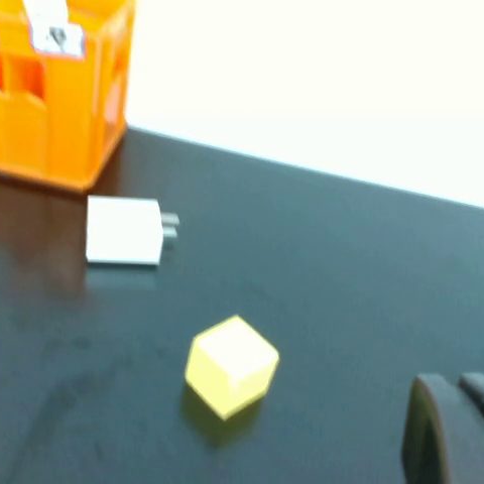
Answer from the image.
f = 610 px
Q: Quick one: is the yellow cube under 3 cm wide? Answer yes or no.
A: no
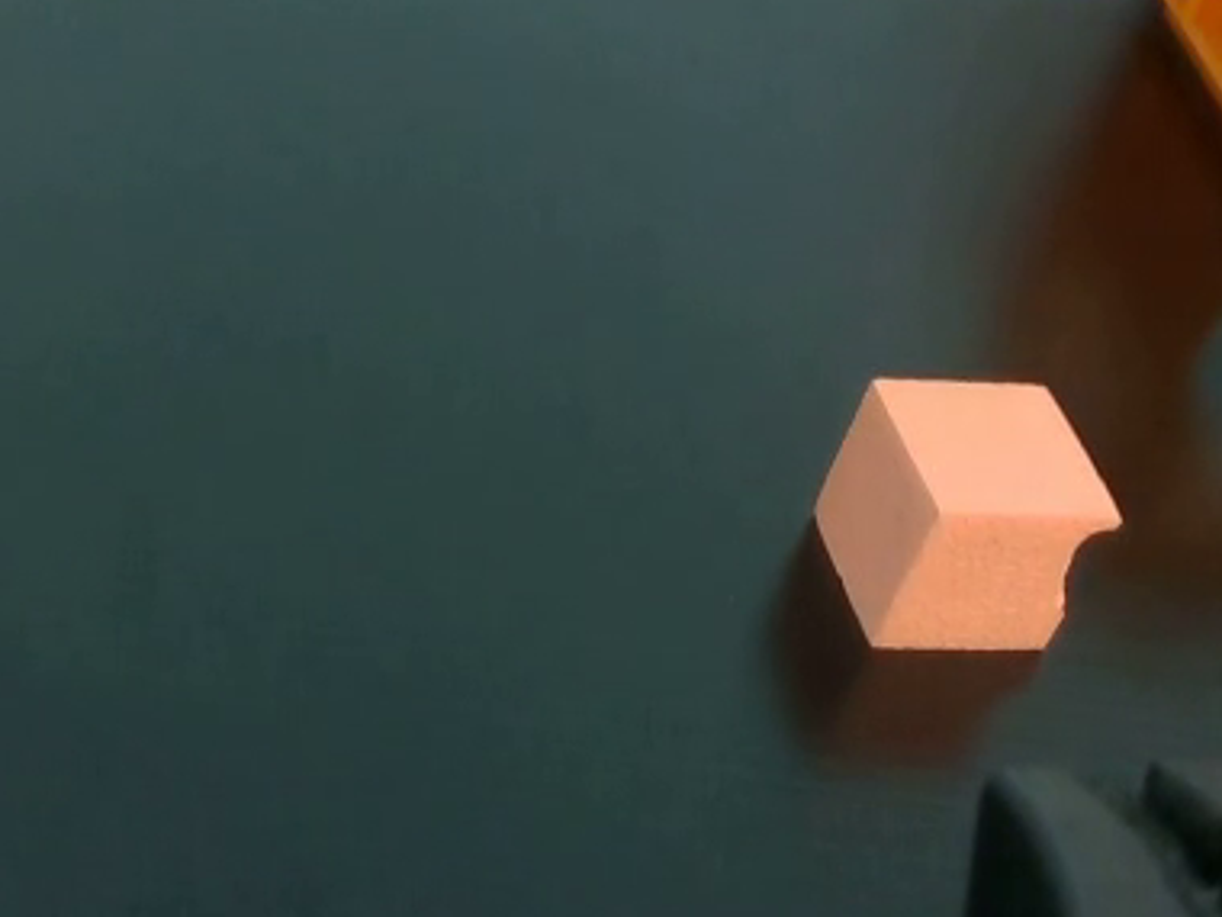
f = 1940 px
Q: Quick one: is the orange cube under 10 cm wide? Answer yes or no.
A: yes
